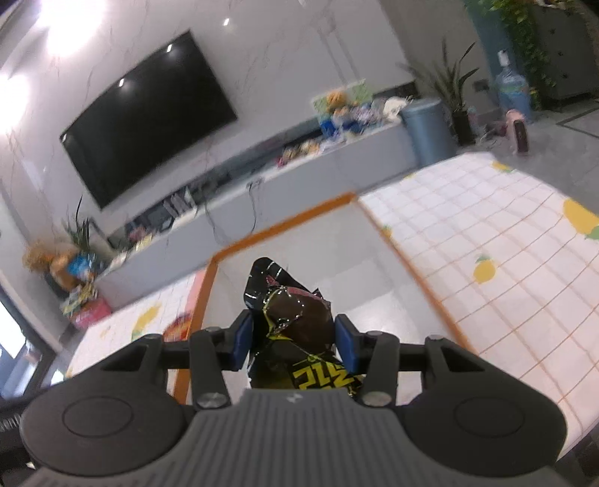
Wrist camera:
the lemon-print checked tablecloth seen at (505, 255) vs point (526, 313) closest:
Point (526, 313)
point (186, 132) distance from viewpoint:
60 in
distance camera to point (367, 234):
15 in
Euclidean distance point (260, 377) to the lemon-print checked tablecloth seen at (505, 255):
13 in
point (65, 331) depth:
79 in
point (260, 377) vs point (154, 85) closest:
Point (260, 377)
